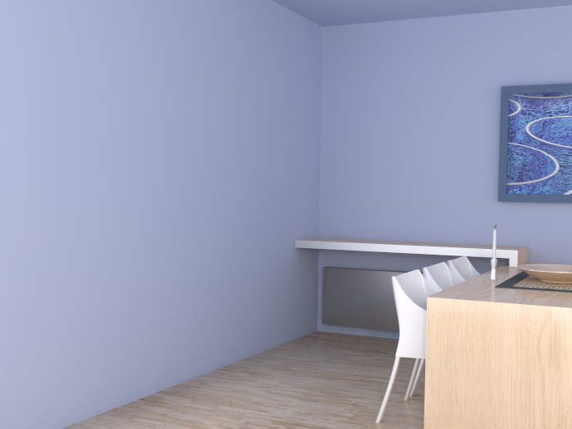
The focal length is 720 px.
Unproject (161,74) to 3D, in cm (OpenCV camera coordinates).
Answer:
(-74, -84, 439)

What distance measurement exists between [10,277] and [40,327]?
31 centimetres

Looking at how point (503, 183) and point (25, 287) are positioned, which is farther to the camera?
point (503, 183)

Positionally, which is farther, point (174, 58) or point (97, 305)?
point (174, 58)

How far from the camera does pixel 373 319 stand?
609 cm

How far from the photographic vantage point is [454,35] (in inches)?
229

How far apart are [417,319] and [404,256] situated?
233 centimetres

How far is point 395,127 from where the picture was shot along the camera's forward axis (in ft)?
19.9

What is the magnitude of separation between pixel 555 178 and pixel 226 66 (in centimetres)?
260

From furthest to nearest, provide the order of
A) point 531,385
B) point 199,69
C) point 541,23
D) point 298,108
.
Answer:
point 298,108
point 541,23
point 199,69
point 531,385

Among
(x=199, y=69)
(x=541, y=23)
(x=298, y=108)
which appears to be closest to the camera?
(x=199, y=69)

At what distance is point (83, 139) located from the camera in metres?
3.83

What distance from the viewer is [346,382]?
4653 millimetres

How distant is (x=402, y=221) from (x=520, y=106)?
1.34m

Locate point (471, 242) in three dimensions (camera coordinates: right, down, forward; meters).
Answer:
(1.51, 0.23, 5.77)

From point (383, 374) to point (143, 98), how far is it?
94.1 inches

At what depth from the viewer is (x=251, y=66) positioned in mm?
5316

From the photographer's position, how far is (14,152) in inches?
136

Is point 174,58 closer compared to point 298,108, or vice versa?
point 174,58

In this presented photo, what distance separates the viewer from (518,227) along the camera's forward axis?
5592 millimetres

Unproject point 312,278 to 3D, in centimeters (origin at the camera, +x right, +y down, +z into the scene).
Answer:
(24, 56, 632)

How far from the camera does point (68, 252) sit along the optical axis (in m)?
3.76

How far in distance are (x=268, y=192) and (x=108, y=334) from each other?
196 centimetres
